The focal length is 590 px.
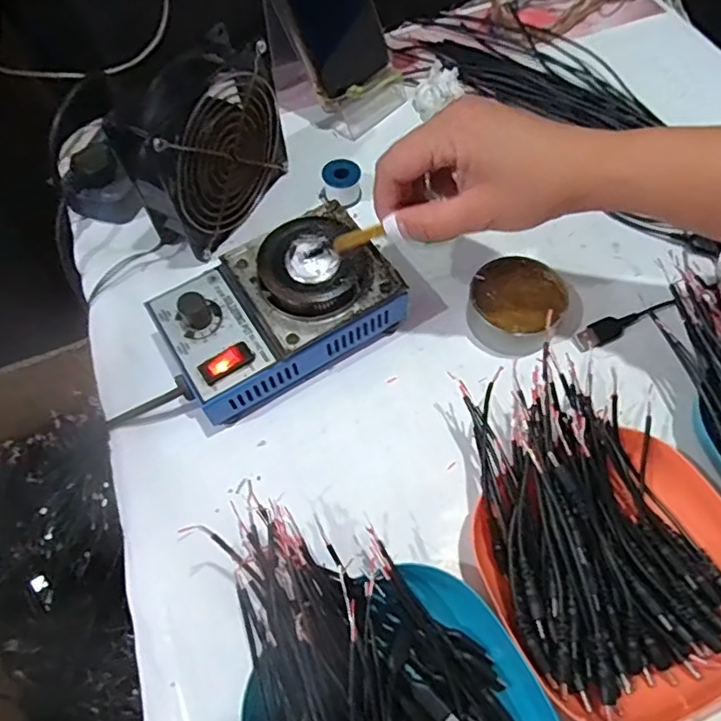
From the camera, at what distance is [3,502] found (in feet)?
2.238

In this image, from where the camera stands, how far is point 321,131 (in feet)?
1.676

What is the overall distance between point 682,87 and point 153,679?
1.995 feet

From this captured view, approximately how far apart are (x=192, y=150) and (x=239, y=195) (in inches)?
2.68

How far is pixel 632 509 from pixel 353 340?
195 mm

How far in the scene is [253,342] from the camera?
1.211ft

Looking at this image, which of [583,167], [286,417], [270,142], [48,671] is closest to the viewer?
[583,167]

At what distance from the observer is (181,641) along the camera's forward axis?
1.076 ft

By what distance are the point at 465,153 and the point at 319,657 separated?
0.866ft

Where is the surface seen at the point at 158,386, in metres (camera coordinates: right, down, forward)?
(-0.138, 0.018, 0.400)

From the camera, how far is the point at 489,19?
558mm

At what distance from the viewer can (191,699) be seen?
0.320m

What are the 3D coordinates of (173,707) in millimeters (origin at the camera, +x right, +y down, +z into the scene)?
(-101, 188, 317)

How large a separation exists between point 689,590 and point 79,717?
0.633m

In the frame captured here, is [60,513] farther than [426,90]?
Yes

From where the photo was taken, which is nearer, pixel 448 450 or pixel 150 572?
pixel 150 572

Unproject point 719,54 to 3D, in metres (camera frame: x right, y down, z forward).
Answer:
(0.325, -0.277, 0.530)

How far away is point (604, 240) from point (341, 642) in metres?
0.337

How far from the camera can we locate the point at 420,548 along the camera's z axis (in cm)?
34.5

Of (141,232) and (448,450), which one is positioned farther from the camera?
(141,232)

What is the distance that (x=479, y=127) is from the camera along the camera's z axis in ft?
0.989

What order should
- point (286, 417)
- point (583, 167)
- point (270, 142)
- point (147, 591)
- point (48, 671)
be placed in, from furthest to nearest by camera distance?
point (48, 671) → point (270, 142) → point (286, 417) → point (147, 591) → point (583, 167)

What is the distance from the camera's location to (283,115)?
52.2 cm
